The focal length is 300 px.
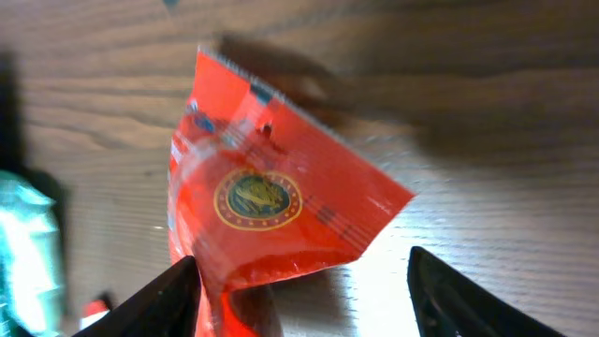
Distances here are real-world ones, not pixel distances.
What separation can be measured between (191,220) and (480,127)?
11.3 cm

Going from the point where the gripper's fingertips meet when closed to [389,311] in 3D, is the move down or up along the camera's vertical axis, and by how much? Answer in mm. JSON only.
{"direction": "down", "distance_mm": 35}

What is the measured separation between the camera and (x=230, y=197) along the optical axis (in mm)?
99

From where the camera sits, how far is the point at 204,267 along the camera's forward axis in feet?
0.300

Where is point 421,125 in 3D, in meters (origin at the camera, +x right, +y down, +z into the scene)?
(0.052, -0.017, 0.125)

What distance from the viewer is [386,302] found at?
5.74 inches

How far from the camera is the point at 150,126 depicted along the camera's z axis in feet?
0.595

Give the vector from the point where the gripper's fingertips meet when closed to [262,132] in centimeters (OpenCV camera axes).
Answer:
(-1.3, -4.8, 2.2)

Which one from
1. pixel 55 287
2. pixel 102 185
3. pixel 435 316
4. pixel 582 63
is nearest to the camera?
pixel 435 316

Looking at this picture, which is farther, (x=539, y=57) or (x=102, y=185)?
(x=102, y=185)

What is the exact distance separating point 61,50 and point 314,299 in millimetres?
224

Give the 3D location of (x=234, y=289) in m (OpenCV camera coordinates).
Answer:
(-0.019, 0.036, 0.090)

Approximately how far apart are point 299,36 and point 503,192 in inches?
4.21

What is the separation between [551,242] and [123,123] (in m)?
0.227

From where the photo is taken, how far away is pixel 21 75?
0.218m

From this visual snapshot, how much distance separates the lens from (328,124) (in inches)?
5.51

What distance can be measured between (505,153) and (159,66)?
17.5 centimetres

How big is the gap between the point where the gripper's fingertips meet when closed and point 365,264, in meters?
0.062

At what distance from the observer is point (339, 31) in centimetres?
13.0

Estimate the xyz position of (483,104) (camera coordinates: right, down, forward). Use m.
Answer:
(0.071, -0.024, 0.115)

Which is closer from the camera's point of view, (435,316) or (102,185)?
(435,316)

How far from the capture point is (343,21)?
12.9 cm

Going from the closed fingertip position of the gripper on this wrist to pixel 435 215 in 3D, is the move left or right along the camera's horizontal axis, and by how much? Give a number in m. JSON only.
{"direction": "right", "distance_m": 0.060}

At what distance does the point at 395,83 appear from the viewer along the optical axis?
12.6 cm

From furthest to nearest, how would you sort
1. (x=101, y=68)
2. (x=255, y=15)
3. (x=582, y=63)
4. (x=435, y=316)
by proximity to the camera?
(x=101, y=68) → (x=255, y=15) → (x=582, y=63) → (x=435, y=316)

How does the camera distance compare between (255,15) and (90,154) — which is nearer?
(255,15)
